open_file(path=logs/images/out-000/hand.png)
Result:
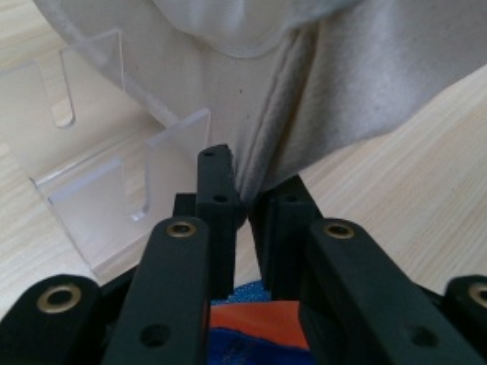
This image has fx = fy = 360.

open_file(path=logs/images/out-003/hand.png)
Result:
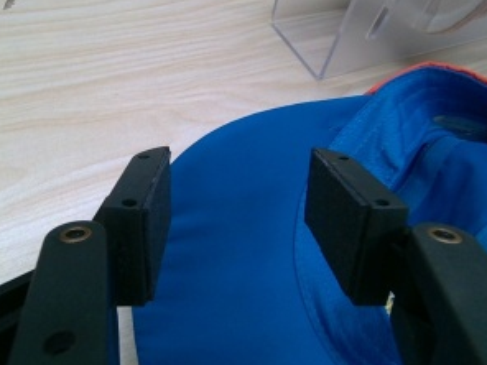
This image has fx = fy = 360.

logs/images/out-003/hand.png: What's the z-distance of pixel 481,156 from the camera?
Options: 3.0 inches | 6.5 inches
6.5 inches

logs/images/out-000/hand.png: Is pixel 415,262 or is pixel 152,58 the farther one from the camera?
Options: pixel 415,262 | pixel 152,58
pixel 415,262

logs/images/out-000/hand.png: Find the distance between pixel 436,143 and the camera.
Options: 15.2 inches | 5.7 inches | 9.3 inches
9.3 inches

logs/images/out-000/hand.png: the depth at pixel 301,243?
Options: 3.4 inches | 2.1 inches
3.4 inches

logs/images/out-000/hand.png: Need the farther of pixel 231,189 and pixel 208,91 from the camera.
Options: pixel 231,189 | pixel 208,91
pixel 208,91

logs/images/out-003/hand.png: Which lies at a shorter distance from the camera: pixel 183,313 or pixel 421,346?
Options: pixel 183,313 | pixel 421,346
pixel 421,346

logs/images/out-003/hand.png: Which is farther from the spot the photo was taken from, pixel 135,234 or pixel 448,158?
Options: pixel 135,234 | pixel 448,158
pixel 448,158

